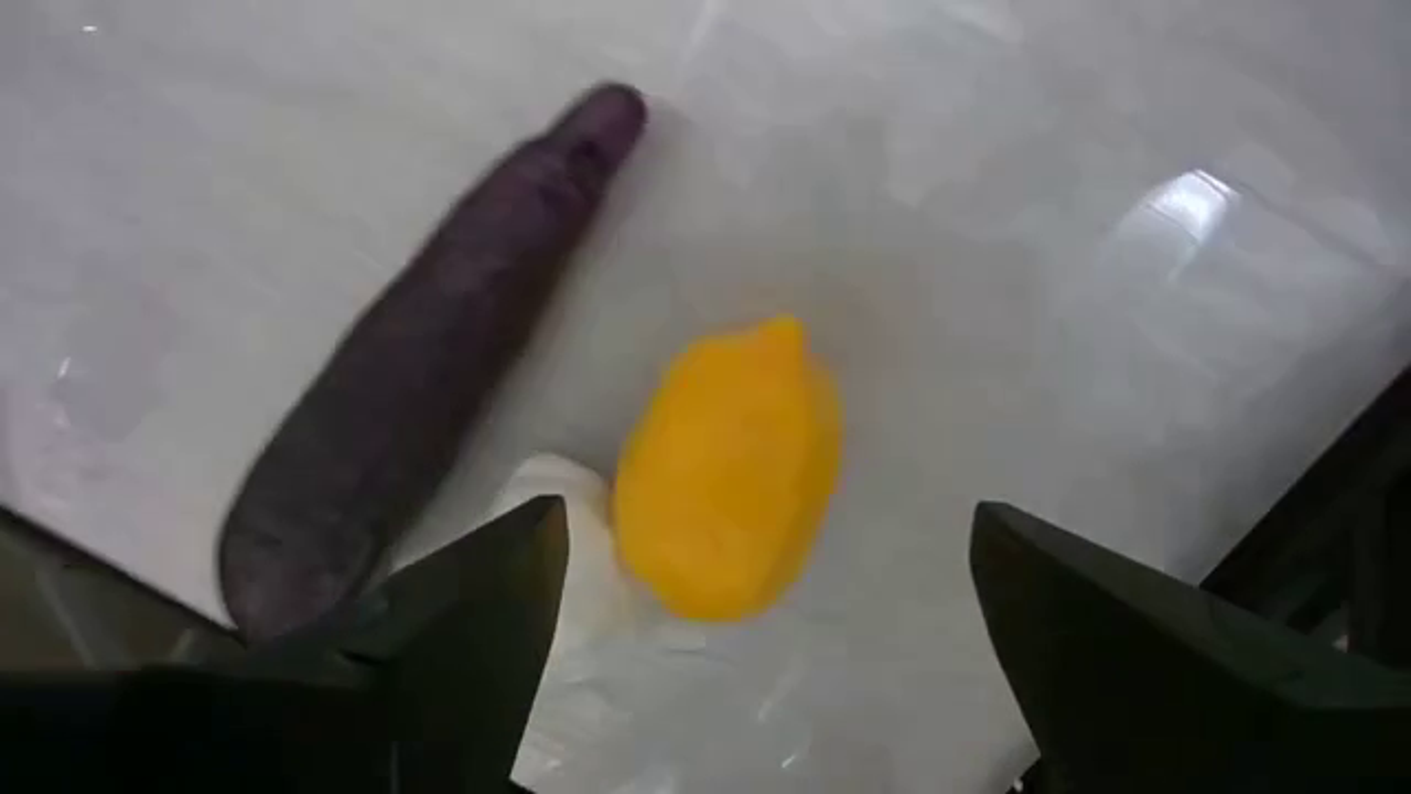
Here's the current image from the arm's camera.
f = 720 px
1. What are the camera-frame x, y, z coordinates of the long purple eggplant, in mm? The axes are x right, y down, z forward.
(-82, 14, 166)
